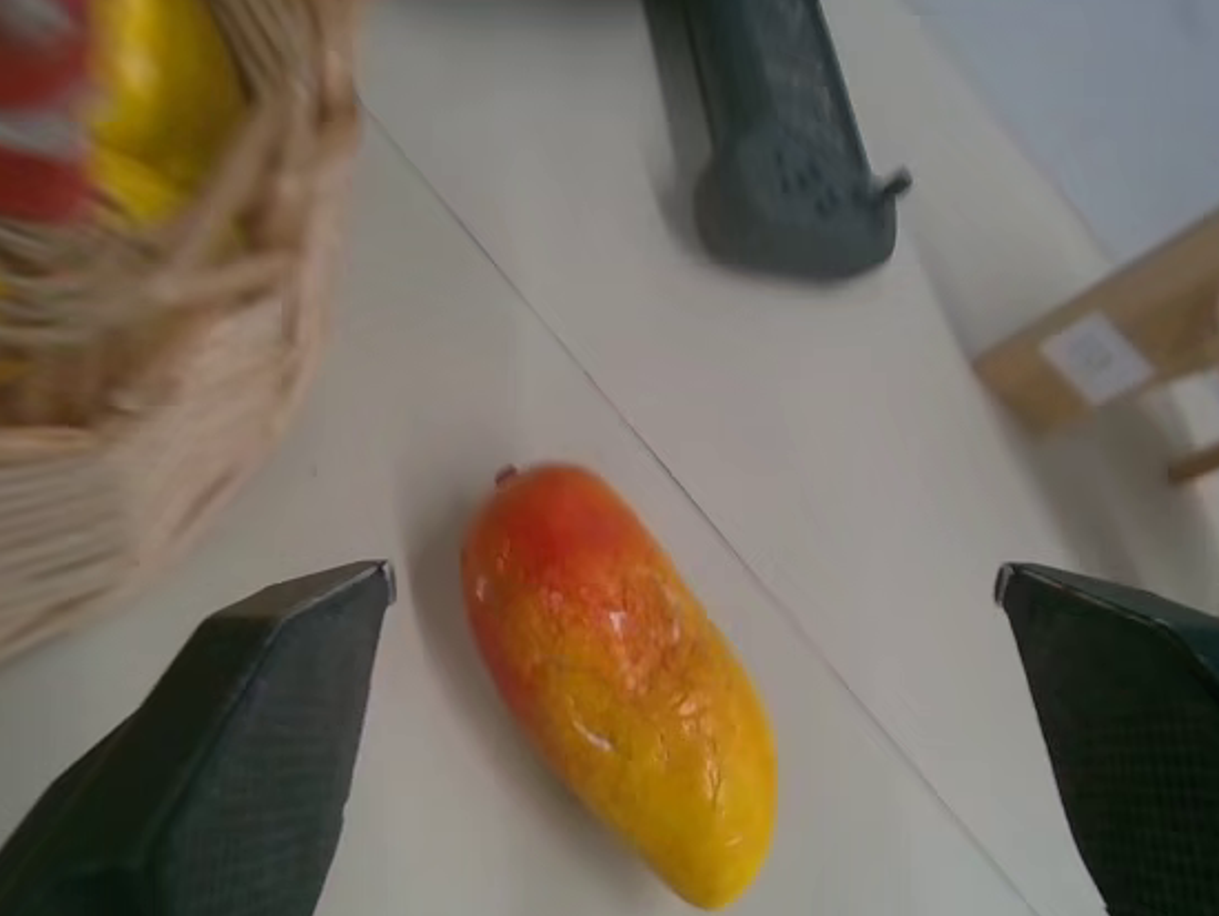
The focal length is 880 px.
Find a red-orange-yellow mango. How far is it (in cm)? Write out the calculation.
Pixel: (617, 679)
Opposite edges: (493, 495), (755, 874)
Apparent size = √((755 - 493)² + (874 - 495)²) = 461 px
Physical size ≈ 11.3 cm
Depth = focal length · physical size / apparent size = 880 · 11.3 / 461 = 21.6 cm
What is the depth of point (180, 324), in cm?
11.4
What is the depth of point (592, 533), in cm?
21.6
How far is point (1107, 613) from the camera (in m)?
0.081
